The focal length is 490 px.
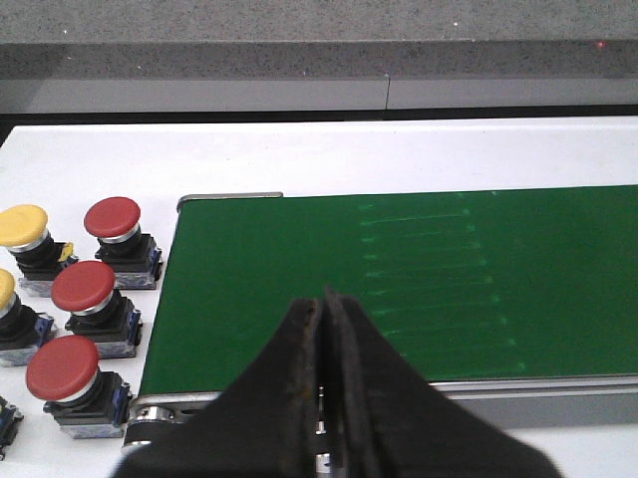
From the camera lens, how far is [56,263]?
37.1 centimetres

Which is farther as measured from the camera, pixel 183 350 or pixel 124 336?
pixel 124 336

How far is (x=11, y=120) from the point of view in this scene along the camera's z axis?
55.1cm

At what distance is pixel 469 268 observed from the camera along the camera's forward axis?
12.63 inches

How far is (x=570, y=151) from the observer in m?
0.51

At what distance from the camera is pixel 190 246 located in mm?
337

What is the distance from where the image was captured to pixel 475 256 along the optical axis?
328mm

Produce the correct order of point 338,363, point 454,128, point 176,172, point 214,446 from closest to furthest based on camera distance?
point 214,446 < point 338,363 < point 176,172 < point 454,128

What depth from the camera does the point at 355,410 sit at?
0.07 meters

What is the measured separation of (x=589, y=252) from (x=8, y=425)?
1.282ft

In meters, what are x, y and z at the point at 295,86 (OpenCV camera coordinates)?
(-0.026, -0.139, 0.519)

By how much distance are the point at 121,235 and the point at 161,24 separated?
259 millimetres

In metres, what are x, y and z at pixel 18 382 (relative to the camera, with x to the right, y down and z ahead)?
(-0.210, 0.116, 0.343)

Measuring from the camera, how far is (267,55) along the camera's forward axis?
486 mm

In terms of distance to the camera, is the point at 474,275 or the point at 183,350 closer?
the point at 183,350

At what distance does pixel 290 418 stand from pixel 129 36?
19.60 inches

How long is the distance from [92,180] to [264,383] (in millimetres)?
463

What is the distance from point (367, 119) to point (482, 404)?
1.144 feet

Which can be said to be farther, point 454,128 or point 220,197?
point 454,128

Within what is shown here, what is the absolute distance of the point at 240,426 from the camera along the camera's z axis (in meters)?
0.06

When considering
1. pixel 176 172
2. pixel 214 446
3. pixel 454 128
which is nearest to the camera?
pixel 214 446

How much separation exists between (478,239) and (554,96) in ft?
0.94

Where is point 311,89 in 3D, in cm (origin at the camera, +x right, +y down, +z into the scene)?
(-0.9, -13.7, 52.3)
